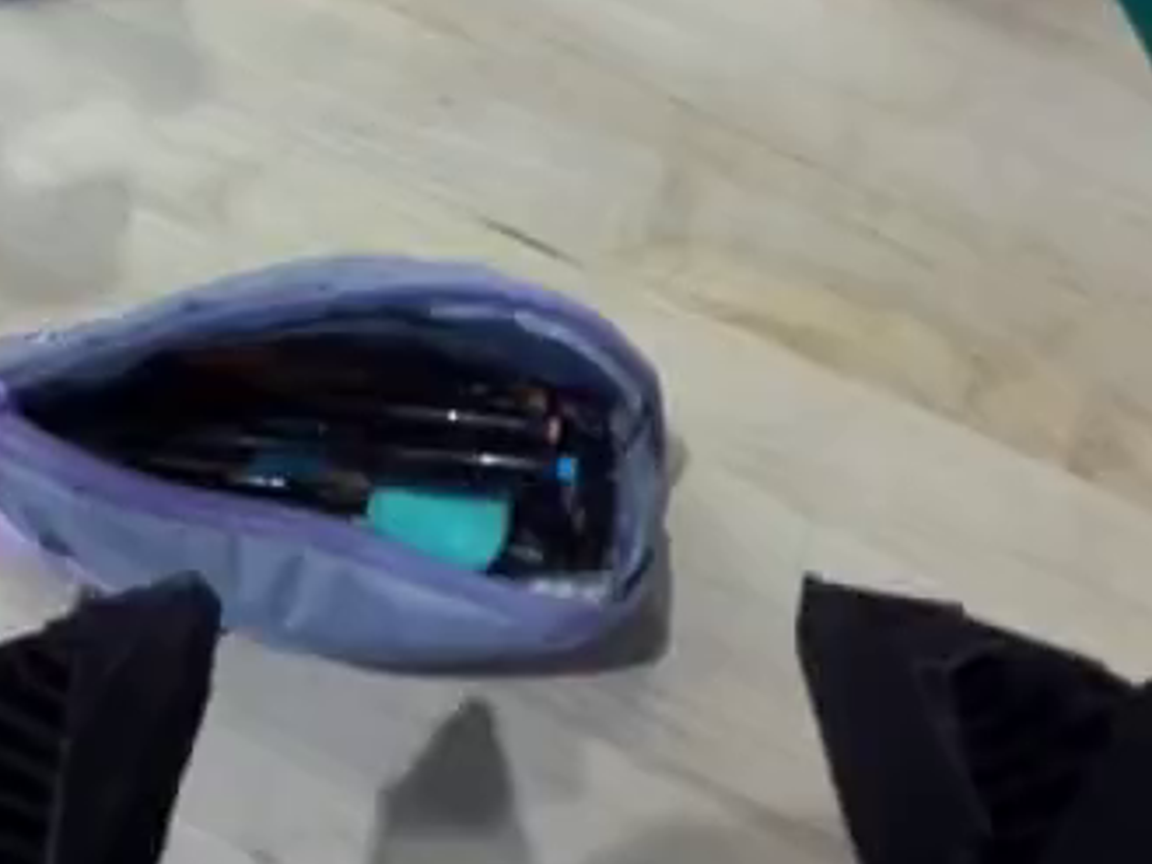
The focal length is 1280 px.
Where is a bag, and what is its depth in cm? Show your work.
Pixel: (334, 592)
Edge pixels: (279, 643), (290, 265)
Apparent size = √((290 − 279)² + (643 − 265)²) = 378 px
Physical size ≈ 9.6 cm
Depth = focal length × physical size / apparent size = 1280 × 9.6 / 378 = 32.5 cm
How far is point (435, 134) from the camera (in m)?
0.432
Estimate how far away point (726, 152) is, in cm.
42.0
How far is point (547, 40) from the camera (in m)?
0.436
